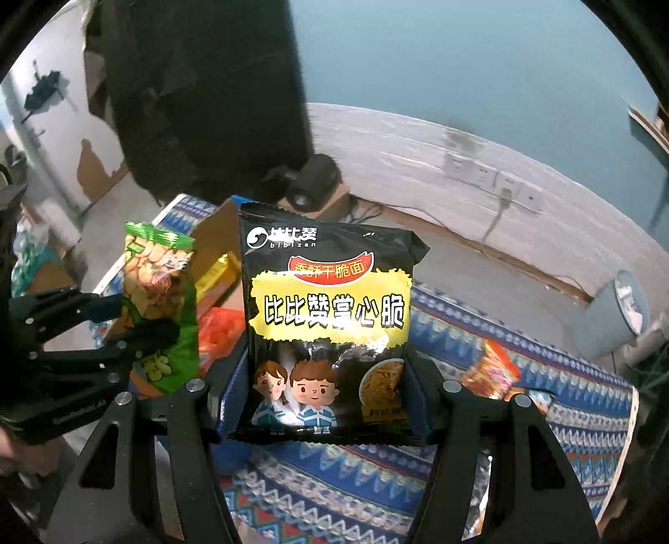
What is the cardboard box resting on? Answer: The patterned cloth.
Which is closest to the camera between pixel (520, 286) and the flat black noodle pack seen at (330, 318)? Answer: flat black noodle pack seen at (330, 318)
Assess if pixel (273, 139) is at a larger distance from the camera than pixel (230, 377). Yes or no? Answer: Yes
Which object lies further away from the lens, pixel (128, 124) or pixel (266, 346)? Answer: pixel (128, 124)
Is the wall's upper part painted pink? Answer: No, it's light blue.
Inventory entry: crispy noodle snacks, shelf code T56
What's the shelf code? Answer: The shelf code is T56.
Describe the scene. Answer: A black gripper holds a black snack bag with cartoon children on it above a table with a blue patterned cloth. A green snack bag, a cardboard box of packets and a few other snacks are nearby. Behind the table are a blue and white wall with sockets and a bin on the floor.
